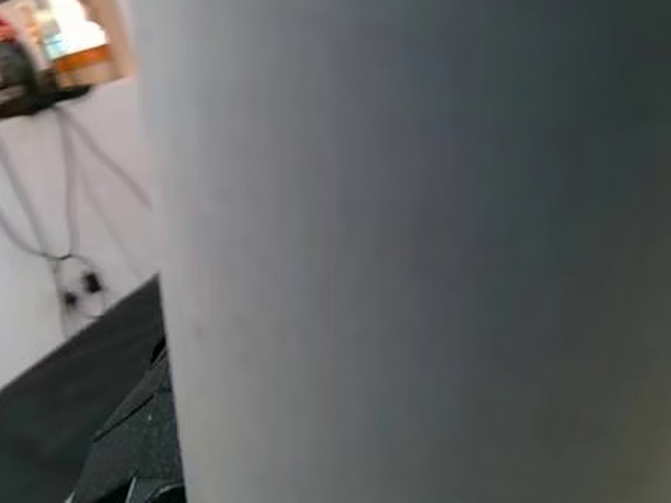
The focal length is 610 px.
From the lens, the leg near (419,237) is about 1.5 inches away.
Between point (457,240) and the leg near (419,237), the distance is 0.1 inches.
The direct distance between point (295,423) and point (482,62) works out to 1.2 inches.
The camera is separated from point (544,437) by 1.8 inches.
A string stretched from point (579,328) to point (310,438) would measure 0.8 inches.
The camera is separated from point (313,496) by 2.0 inches.
